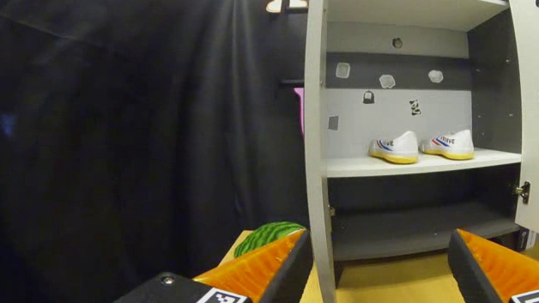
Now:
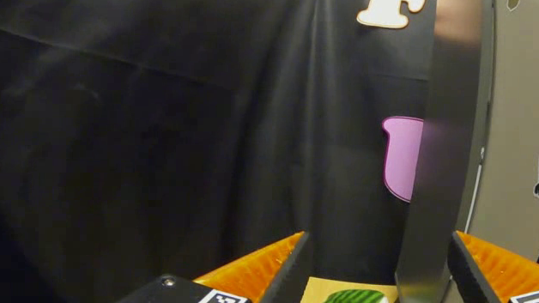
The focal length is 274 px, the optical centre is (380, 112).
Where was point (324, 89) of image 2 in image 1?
[246, 69]
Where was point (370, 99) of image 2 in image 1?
[284, 74]
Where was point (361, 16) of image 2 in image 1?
[270, 6]
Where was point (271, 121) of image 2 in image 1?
[205, 96]
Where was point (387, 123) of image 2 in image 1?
[298, 89]
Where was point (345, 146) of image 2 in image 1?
[267, 112]
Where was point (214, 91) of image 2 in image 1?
[158, 69]
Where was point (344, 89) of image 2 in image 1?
[261, 67]
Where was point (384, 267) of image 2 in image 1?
hidden
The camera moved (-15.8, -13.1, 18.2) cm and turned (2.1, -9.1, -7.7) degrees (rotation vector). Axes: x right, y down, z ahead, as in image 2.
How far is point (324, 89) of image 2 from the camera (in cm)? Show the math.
Match in image 1: (246, 69)
Lens distortion: too large to triangulate
Depth by eye ≈ 87.5 cm
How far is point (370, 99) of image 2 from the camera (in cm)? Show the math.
Match in image 1: (284, 74)
Lens distortion: too large to triangulate
Depth by eye ≈ 88.1 cm
